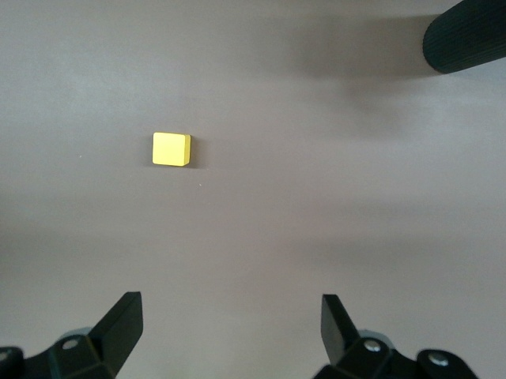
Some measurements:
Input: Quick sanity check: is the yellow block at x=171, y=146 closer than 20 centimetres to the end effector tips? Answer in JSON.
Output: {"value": false}
